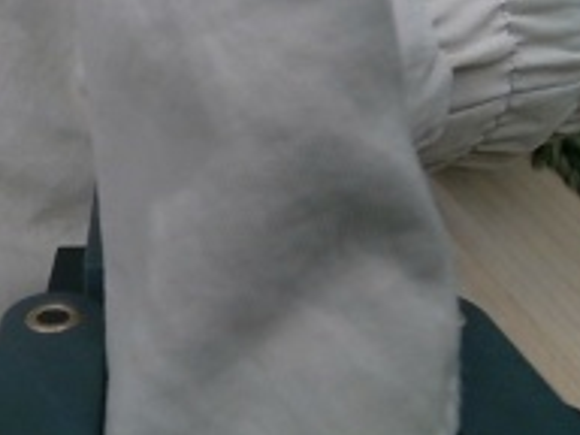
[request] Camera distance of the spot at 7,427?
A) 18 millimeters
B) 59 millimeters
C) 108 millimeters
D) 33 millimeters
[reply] B)
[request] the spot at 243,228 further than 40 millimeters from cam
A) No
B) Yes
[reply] B)
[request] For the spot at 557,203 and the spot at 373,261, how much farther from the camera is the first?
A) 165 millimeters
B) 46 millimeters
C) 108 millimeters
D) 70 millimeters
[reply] C)
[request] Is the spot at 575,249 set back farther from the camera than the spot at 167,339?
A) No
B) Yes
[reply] B)
